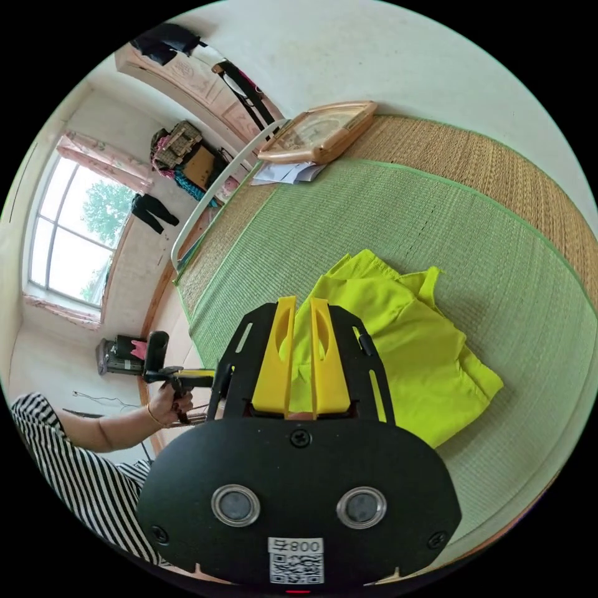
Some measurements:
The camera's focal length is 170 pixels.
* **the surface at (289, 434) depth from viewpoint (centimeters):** 5
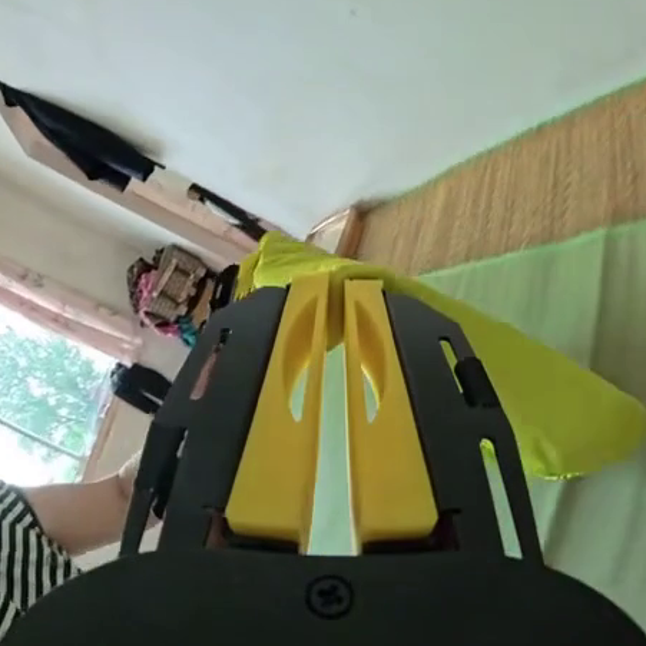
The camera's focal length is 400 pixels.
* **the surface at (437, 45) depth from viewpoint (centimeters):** 63
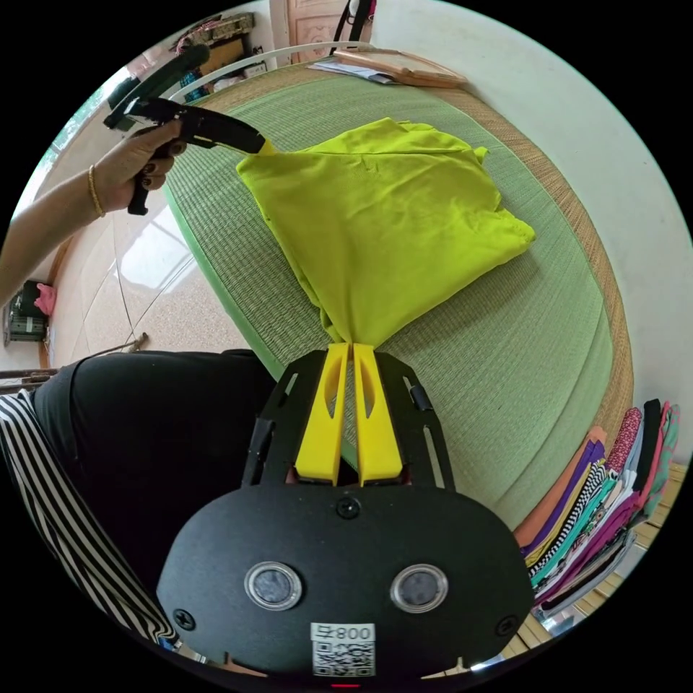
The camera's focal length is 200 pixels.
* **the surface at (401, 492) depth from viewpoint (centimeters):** 5
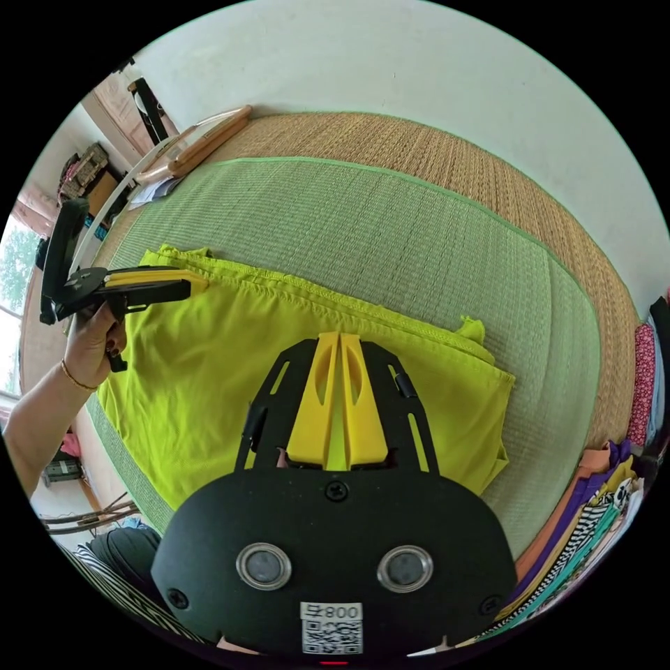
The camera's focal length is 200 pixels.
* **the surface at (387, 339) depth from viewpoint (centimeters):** 21
